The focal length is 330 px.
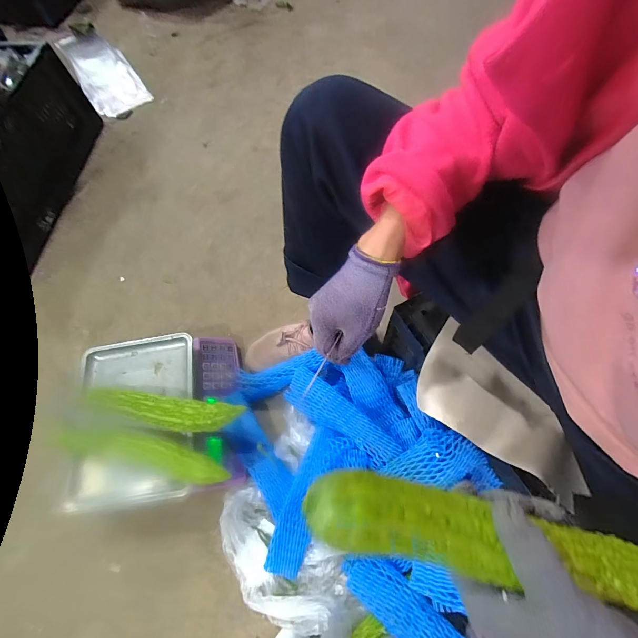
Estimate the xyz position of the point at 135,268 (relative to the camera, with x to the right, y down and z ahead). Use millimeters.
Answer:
(-441, -122, 801)

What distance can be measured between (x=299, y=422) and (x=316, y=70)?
1.277 m

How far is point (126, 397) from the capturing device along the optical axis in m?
0.548

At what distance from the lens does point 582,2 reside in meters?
0.157

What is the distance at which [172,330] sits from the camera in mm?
742

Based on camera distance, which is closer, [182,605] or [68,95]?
[182,605]

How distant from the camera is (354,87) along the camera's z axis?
0.346 meters

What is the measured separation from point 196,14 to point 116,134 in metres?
0.548

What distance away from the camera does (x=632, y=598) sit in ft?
0.685

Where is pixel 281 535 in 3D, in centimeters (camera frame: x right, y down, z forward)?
(-6.0, 35.2, 54.3)

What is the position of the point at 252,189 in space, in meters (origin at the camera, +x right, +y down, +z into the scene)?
(-0.178, -0.345, 0.891)

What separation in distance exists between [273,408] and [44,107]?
36.51 inches

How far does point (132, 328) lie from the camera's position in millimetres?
740

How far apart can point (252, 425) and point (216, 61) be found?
1.142m

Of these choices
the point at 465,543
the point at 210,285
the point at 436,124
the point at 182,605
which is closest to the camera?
the point at 465,543

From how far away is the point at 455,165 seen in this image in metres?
0.302

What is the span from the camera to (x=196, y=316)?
75.0 centimetres

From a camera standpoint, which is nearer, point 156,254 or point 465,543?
point 465,543

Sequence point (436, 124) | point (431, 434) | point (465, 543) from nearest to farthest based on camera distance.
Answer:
1. point (465, 543)
2. point (436, 124)
3. point (431, 434)

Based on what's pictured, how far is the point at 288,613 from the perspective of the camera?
0.497 m

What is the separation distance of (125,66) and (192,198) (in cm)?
52.8

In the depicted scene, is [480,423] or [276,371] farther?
[276,371]

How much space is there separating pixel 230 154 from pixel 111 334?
0.569 meters
